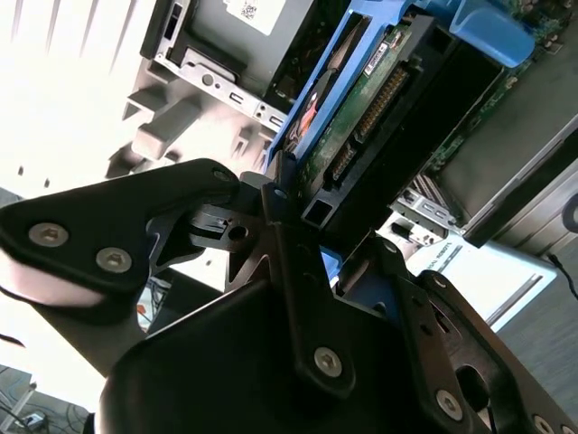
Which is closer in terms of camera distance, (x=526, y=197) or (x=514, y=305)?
(x=526, y=197)

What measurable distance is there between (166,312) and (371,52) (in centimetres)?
133.6

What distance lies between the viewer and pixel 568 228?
0.529m

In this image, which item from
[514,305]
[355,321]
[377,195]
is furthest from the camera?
[514,305]

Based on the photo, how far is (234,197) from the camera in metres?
0.114

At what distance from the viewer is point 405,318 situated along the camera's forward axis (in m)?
0.089

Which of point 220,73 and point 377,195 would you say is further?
point 220,73

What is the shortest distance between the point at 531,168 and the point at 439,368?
1.016 feet

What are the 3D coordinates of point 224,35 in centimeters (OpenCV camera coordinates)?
(-5.1, -14.3, 28.4)

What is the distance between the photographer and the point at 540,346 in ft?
6.181

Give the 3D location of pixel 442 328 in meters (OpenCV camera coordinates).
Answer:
(0.047, 0.034, 0.108)

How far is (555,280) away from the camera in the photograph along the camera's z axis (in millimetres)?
1664

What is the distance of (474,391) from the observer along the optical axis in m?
0.097

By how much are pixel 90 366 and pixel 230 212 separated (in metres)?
0.057

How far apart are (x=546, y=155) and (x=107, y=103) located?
1.671 feet

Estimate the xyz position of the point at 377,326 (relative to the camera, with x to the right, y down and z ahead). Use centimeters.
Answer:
(2.2, 2.8, 9.0)

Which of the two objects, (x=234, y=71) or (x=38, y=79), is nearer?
(x=234, y=71)

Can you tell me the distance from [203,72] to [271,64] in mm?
55

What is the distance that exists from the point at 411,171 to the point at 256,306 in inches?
2.66

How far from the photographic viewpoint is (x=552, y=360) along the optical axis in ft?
6.341

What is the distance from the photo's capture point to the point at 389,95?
0.343 feet

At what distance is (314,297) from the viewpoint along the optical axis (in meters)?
0.080

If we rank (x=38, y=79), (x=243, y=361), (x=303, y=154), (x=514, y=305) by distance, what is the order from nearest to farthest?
(x=243, y=361) < (x=303, y=154) < (x=38, y=79) < (x=514, y=305)
